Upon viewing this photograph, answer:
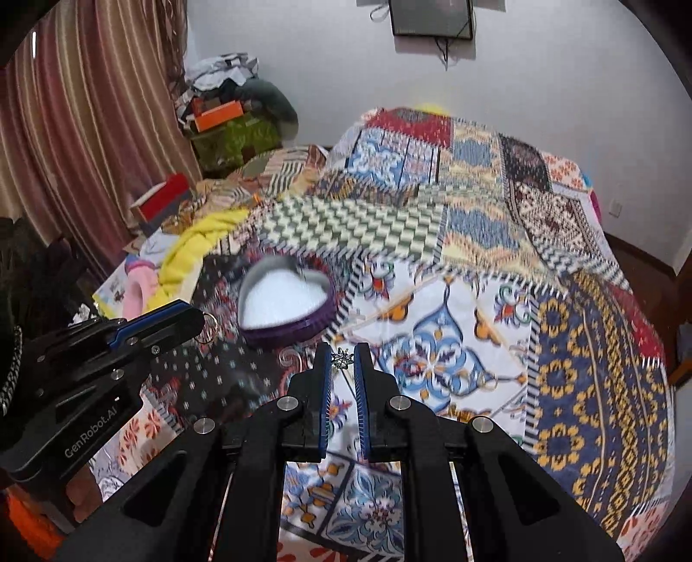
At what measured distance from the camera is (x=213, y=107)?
1.164 m

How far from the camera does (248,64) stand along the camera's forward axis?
3.724 ft

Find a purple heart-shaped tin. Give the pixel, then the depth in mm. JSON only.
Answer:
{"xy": [283, 303], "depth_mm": 264}

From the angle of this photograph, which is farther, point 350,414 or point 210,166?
point 210,166

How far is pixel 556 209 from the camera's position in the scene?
450mm

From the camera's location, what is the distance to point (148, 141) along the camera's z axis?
121.5 cm

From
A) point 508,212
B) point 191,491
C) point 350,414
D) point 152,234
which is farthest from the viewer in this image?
point 152,234

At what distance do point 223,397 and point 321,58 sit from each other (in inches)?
66.41

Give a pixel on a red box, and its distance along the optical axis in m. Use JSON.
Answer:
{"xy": [167, 201], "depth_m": 0.977}

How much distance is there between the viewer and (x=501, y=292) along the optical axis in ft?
0.773

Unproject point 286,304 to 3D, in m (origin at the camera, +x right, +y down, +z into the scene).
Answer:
(-0.050, 0.018, 0.262)

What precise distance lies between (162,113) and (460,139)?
5.732 feet

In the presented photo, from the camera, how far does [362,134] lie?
2.030ft

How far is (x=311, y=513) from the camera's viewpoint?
139mm

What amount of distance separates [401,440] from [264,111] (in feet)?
5.860

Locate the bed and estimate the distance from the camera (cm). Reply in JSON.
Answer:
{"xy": [562, 329], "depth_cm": 19.4}

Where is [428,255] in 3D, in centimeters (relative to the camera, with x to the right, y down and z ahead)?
(10.1, -3.3, 28.2)

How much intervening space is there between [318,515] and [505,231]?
422mm

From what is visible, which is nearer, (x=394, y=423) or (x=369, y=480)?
(x=394, y=423)

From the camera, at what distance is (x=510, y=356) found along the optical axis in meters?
0.207
